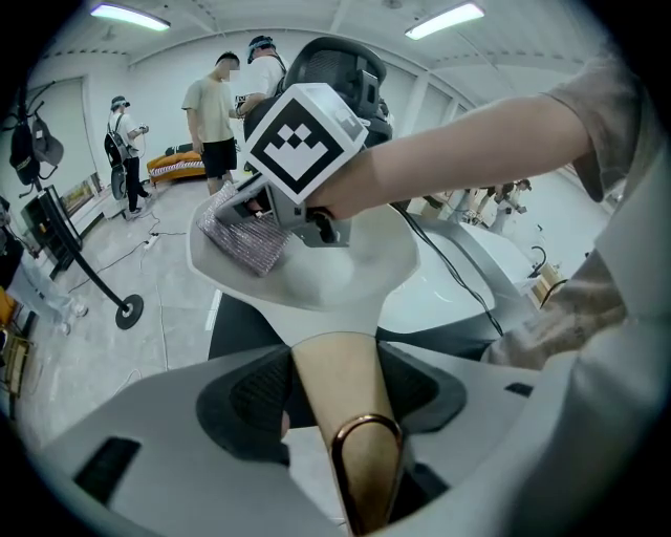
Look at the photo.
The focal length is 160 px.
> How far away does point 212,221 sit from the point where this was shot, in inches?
6.9 inches
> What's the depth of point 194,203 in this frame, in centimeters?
164.4 centimeters
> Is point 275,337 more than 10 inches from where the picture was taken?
no
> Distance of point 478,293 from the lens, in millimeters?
334 millimeters
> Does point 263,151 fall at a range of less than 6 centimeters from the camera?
no
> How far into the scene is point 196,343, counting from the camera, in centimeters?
74.2 centimeters
